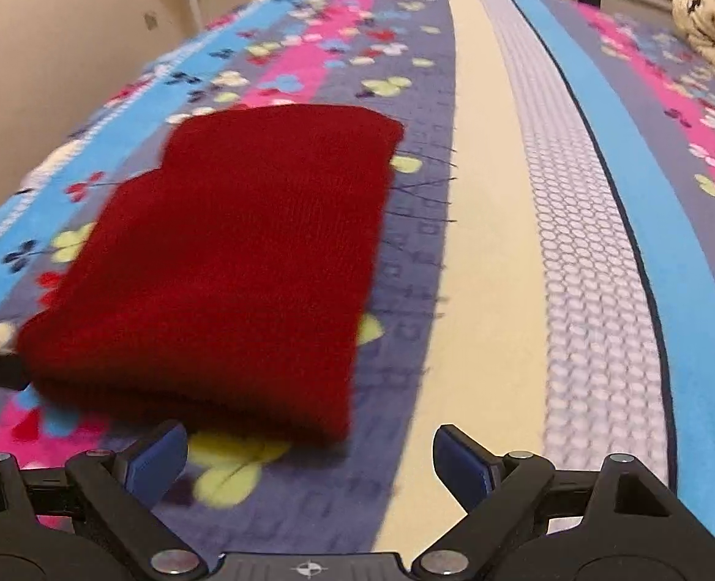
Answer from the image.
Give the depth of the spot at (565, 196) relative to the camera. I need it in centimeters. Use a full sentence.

The photo places the spot at (565, 196) at a depth of 46.9 cm.

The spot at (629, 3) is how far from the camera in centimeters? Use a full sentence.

From the lens, the spot at (629, 3) is about 150.9 cm away.

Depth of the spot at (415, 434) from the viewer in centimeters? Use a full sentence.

In camera coordinates, the spot at (415, 434) has a depth of 29.3 cm.

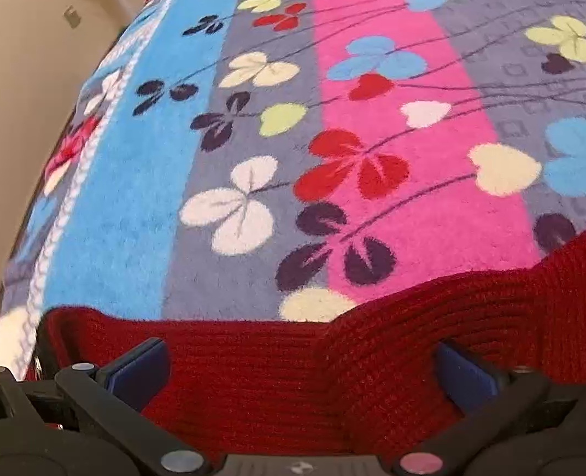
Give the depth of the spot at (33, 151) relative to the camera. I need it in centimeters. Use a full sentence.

The photo places the spot at (33, 151) at a depth of 116.4 cm.

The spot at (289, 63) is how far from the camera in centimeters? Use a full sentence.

From the lens, the spot at (289, 63) is about 33.1 cm away.

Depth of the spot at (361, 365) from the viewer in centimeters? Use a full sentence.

In camera coordinates, the spot at (361, 365) has a depth of 14.3 cm.

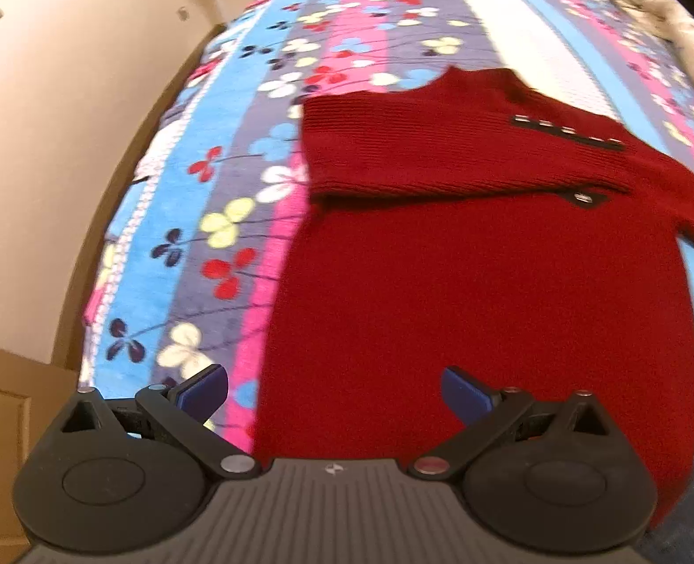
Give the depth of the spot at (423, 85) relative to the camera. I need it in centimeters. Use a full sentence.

The photo places the spot at (423, 85) at a depth of 38.6 cm.

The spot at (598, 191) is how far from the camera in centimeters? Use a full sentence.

From the lens, the spot at (598, 191) is about 29.9 cm away.

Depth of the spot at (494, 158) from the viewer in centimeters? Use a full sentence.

In camera coordinates, the spot at (494, 158) has a depth of 32.0 cm.

